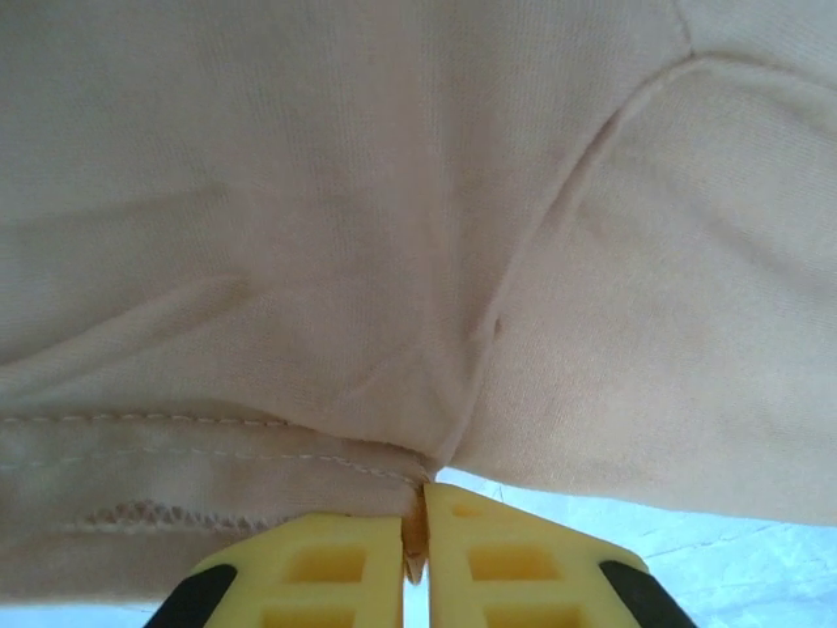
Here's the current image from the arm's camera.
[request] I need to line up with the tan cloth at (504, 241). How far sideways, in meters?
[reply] 0.014 meters to the right
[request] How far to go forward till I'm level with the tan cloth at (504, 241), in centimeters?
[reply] 1.1 centimeters
